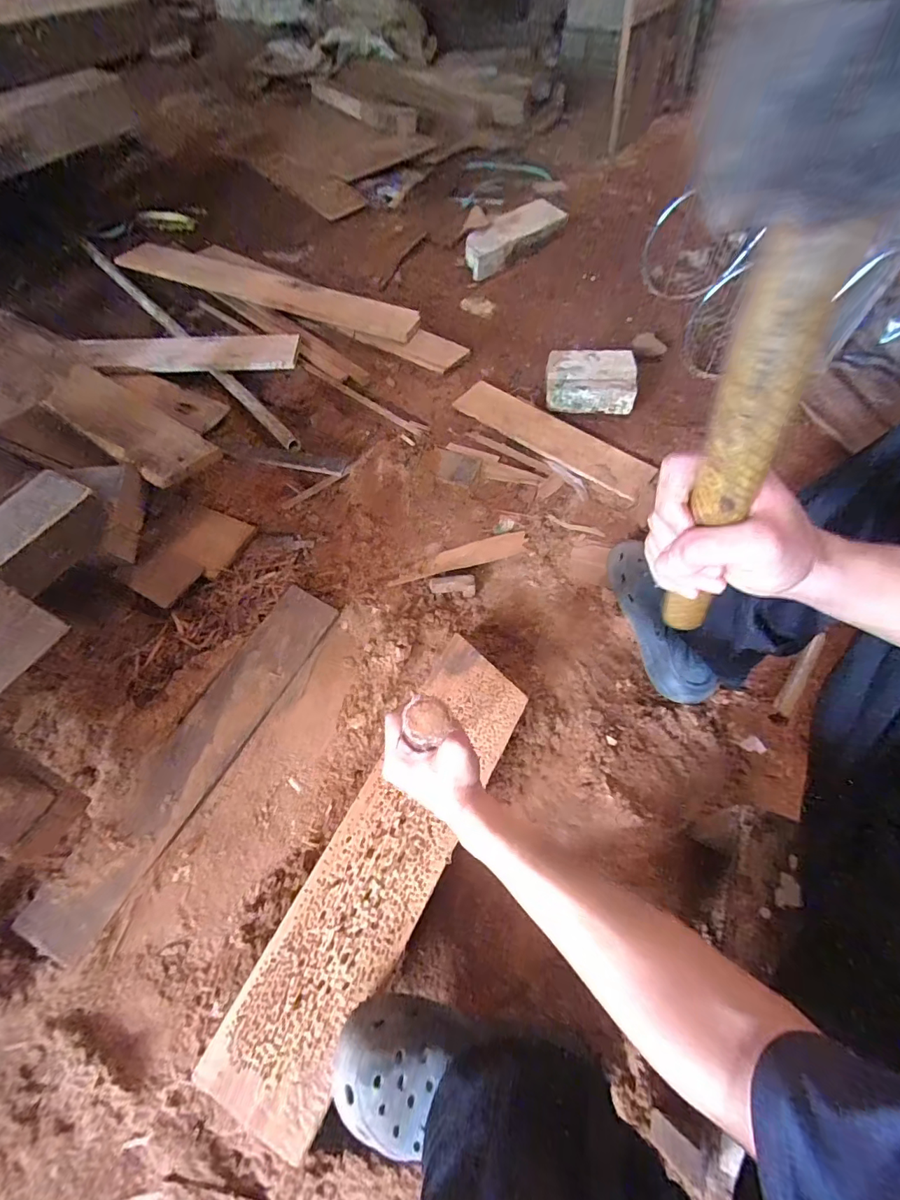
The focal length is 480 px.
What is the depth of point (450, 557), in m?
0.787
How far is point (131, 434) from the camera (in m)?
0.797
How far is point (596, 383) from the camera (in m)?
0.926
